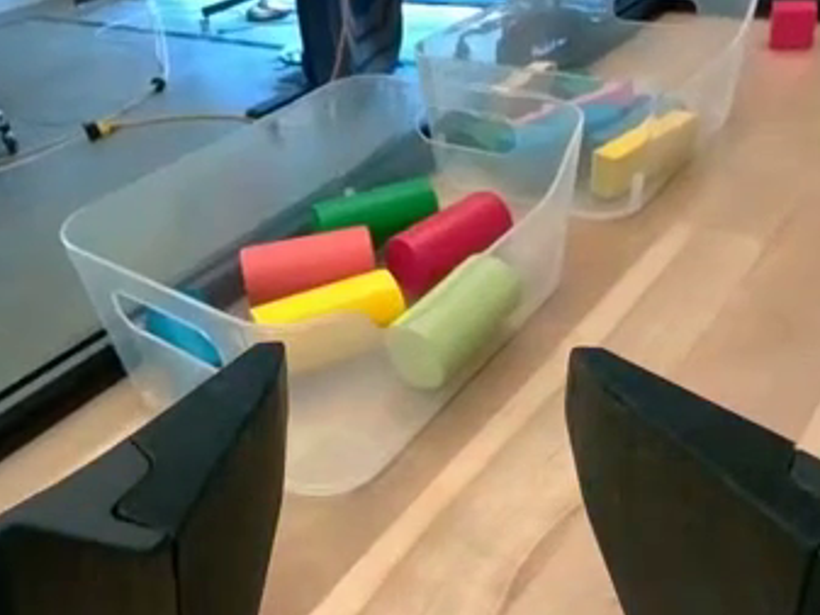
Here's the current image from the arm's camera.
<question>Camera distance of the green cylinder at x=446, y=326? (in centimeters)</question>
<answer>30cm</answer>
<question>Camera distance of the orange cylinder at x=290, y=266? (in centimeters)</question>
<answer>36cm</answer>
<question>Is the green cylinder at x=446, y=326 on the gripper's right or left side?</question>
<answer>right</answer>
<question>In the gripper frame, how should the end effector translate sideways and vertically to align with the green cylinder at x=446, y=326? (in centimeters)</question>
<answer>3cm to the right and 8cm down</answer>
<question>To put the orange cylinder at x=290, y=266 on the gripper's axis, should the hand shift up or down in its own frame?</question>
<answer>down</answer>
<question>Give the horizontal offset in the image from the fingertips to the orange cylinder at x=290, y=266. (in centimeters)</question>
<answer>3cm to the left</answer>
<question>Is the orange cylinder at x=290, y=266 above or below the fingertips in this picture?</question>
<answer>above</answer>
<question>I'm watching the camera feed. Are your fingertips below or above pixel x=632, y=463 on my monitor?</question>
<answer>above</answer>
